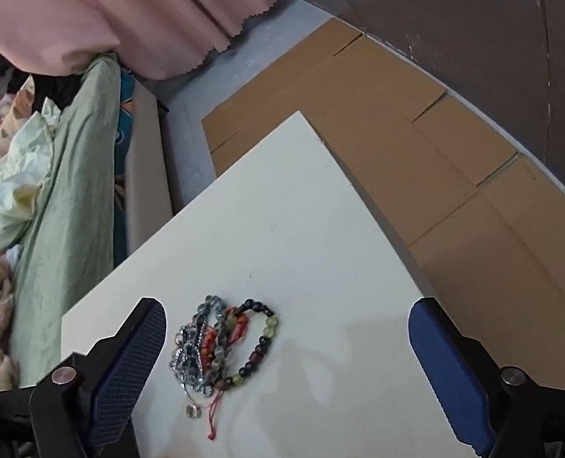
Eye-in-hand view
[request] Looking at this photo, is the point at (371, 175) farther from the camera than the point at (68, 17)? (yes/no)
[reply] No.
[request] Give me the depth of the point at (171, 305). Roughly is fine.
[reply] 0.32 m.
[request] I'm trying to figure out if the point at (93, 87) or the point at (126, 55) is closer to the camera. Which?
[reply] The point at (93, 87).
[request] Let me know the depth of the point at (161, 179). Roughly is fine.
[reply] 1.06 m.
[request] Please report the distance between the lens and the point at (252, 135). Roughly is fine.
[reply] 1.11 m.
